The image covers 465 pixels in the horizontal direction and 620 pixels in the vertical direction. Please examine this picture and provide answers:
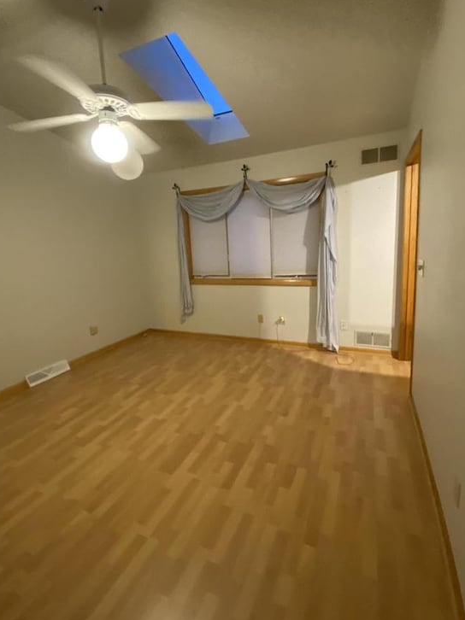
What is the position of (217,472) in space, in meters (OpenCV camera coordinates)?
(-0.09, 0.93, 1.75)

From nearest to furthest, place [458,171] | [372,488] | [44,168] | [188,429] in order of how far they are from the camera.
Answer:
[458,171]
[372,488]
[188,429]
[44,168]

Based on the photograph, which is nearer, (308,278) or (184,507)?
(184,507)

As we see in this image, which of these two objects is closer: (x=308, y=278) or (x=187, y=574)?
(x=187, y=574)

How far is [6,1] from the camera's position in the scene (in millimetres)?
1611

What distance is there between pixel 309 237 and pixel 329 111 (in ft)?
4.11

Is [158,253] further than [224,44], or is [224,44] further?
[158,253]

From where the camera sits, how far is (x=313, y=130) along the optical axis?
2698 millimetres

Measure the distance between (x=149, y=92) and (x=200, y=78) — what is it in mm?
473

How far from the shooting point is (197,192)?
3655 millimetres

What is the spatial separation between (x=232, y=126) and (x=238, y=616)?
138 inches

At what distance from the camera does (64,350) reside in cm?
334

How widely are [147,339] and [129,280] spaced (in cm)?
87

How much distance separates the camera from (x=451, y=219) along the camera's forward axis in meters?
1.23

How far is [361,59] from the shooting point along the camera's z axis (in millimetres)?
1855

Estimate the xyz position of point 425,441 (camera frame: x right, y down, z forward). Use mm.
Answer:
(1133, 767, 1767)

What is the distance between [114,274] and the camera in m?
3.86

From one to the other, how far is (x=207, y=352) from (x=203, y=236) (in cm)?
150

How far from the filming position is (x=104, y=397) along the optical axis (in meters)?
2.70

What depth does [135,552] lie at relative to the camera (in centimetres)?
136

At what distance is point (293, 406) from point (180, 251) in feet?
8.20

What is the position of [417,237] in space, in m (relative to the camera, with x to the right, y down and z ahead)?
(1.28, -0.51, 1.98)

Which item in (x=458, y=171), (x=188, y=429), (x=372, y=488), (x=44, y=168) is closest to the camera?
(x=458, y=171)
